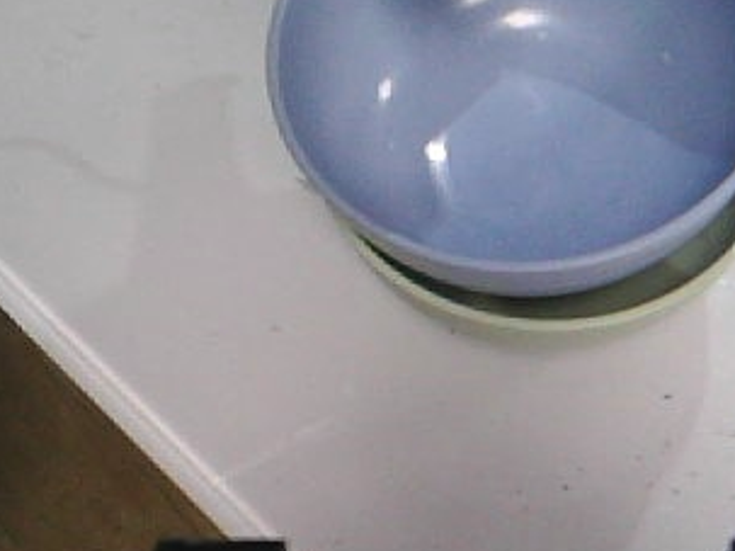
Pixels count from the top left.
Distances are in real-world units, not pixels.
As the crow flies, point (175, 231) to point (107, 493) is 87.1 cm.
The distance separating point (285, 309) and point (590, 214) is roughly 10.1 cm.
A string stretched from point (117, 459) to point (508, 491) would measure 93.9 cm.
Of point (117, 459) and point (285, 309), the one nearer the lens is point (285, 309).
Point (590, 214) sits 36.7 cm from the camera.
